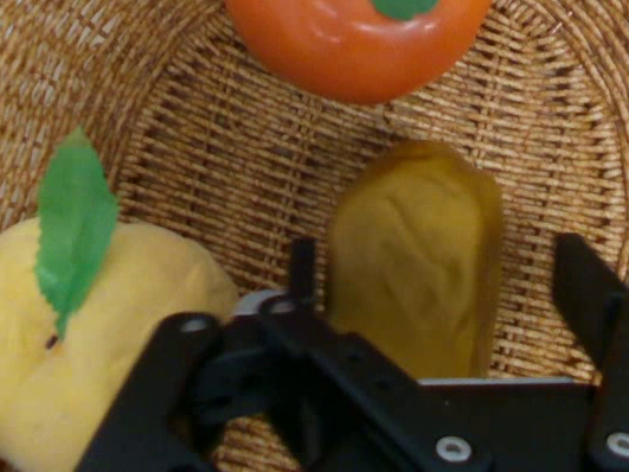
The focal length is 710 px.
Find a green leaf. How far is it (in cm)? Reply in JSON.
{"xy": [77, 202], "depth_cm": 18.4}
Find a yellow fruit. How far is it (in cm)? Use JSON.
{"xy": [30, 401], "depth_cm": 17.5}
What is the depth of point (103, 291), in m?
0.181
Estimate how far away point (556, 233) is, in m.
0.247
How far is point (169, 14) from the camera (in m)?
0.262
